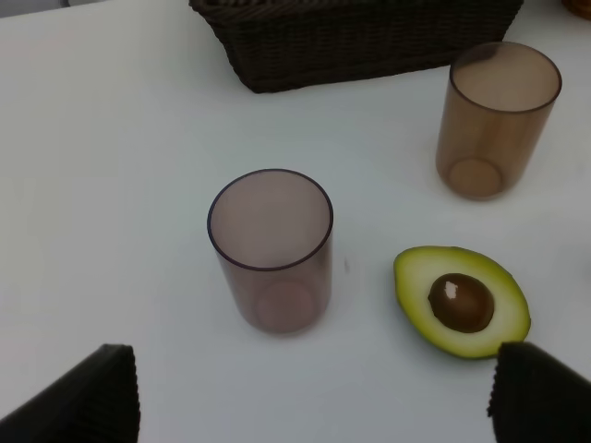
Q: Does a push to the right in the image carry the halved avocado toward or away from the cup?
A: away from
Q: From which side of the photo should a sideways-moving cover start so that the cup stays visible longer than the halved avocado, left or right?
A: right
